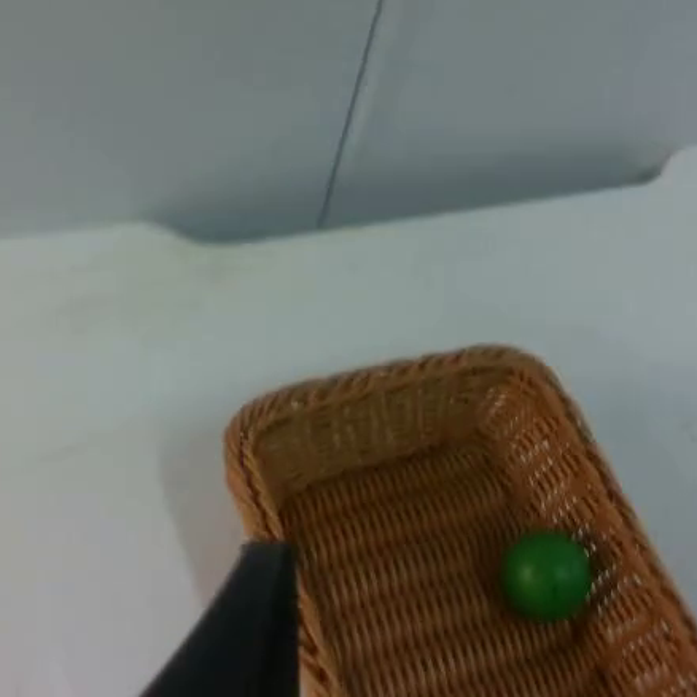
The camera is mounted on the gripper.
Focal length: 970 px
1. Give me the signed offset of the green ball from the camera along each of the axes x right, y down, z forward, in inches.
(4.3, 4.8, 19.1)
